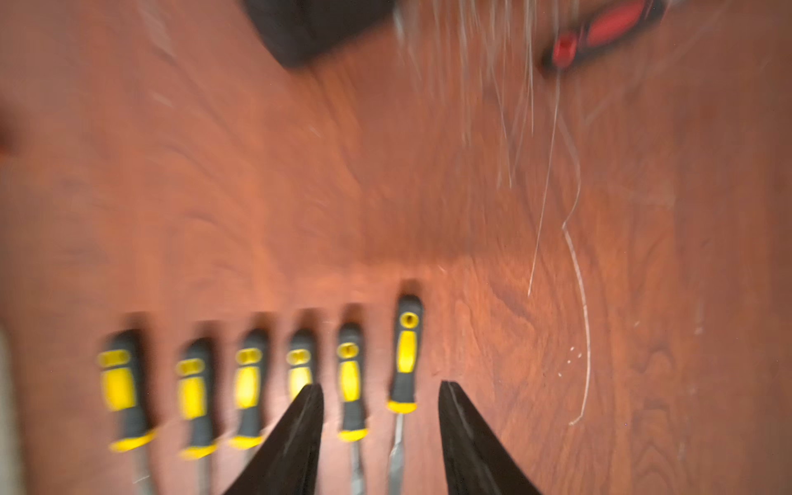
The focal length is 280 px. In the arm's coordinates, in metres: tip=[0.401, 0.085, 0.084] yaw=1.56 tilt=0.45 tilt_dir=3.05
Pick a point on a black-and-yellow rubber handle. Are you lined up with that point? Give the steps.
Black-and-yellow rubber handle: at (408, 325)
Where the gripper would land: (383, 333)
Error right in the image ≈ 0.014 m
Error up in the image ≈ 0.008 m
Image right, in the arm's axes = (cos(yaw), sin(yaw)) = (cos(1.56), sin(1.56)) = (0.011, 1.000)
Image up, in the arm's axes = (-sin(yaw), cos(yaw)) = (-1.000, 0.011)
Move = error right * image right + error up * image up = 0.014 * (0.011, 1.000) + 0.008 * (-1.000, 0.011) = (-0.008, 0.014) m
New position = tip + move = (0.401, 0.085) + (-0.008, 0.014) = (0.393, 0.099) m
Length of the move = sqrt((-0.008)^2 + 0.014^2) = 0.016 m
Lined up (within 0.02 m)? 0.016 < 0.02, so yes
